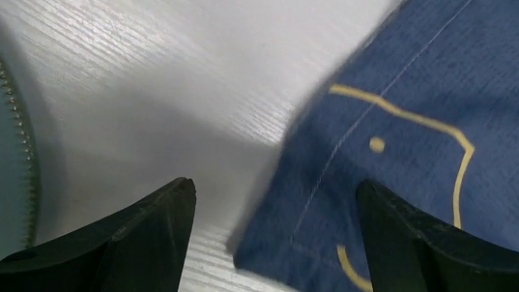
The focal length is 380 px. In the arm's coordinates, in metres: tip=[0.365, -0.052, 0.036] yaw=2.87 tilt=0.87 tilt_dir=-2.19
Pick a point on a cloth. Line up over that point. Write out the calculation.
Cloth: pixel (465, 109)
Spot straight below the gripper: (262, 177)
Offset right in the image ≈ 0.103 m
Offset up in the image ≈ 0.029 m
Image right, in the arm's axes = (cos(yaw), sin(yaw)) = (cos(2.87), sin(2.87)) = (-0.963, 0.268)
Image up, in the arm's axes = (-sin(yaw), cos(yaw)) = (-0.268, -0.963)
Move = offset right × image right + offset up × image up = 0.103 × (-0.963, 0.268) + 0.029 × (-0.268, -0.963) = (-0.107, 0.000) m
New position = tip + move = (0.365, -0.052) + (-0.107, 0.000) = (0.258, -0.052) m
Distance to move = √((-0.107)² + 0.000²) = 0.107 m
Lined up before moving (within 0.02 m)? 0.107 ≥ 0.02, so no
